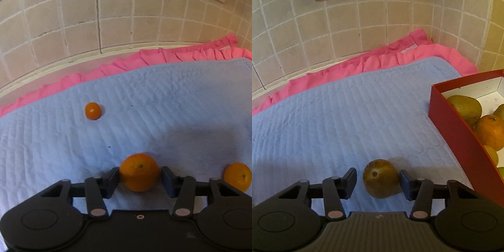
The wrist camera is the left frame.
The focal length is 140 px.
- Grasp planning: width of the small orange at (93, 111)? [inches] Return JSON.
- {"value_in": 1.0}
- For a two-finger grasp, how wide is the large orange at (139, 171)? [inches] Return JSON.
- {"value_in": 1.6}
- Which one is deeper in the image, the blue quilted mat at (159, 101) or the small orange at (93, 111)? Return JSON.
- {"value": "blue quilted mat"}
